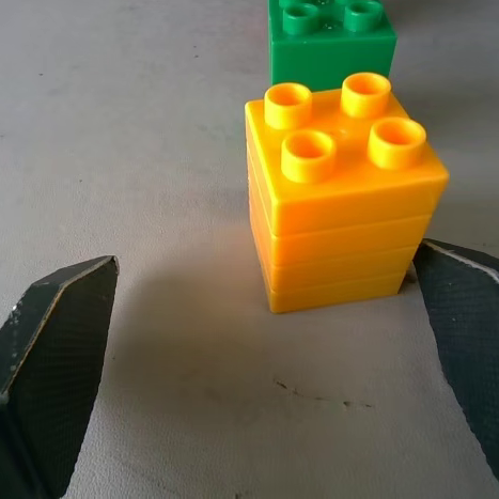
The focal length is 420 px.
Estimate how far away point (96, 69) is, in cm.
17.5
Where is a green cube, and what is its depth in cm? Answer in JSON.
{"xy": [331, 40], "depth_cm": 10.9}
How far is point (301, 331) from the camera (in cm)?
9.7
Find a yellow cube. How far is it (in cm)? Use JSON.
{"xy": [340, 195], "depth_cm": 7.5}
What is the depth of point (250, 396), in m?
0.089
